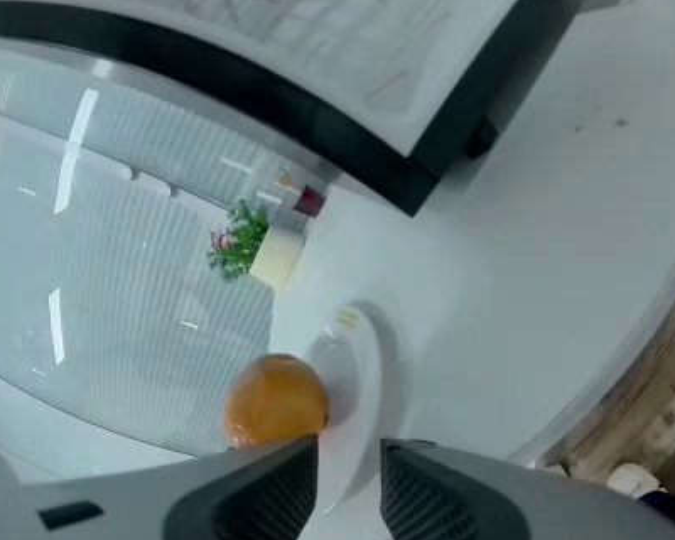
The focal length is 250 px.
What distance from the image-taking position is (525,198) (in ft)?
0.332

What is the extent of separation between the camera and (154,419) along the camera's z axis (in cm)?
80.2

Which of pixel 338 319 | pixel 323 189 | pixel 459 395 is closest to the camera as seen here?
pixel 459 395

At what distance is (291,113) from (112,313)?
0.877 m

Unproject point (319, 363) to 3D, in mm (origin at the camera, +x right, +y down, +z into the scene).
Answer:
(-15, 77, 199)

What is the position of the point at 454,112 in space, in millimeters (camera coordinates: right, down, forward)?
(56, -79, 111)

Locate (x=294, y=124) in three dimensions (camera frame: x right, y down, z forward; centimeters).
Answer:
(-1.8, -6.3, 10.4)

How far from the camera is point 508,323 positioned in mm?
84

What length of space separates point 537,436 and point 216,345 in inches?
32.97

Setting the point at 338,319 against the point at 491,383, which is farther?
the point at 338,319

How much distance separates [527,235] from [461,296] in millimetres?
40

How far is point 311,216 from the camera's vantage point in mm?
552

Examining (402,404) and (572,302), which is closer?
(572,302)

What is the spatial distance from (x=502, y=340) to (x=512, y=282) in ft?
0.080

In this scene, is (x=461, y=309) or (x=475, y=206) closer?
(x=461, y=309)

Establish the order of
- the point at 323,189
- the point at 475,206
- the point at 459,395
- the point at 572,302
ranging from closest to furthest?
1. the point at 572,302
2. the point at 459,395
3. the point at 475,206
4. the point at 323,189

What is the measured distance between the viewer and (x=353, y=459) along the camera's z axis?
107mm

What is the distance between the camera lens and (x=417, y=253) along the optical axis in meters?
0.159

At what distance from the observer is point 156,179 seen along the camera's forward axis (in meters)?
0.526

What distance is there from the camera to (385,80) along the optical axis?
0.341 feet

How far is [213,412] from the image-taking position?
2.749 ft

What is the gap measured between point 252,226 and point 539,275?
19.77 inches

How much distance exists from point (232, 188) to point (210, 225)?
0.110 metres
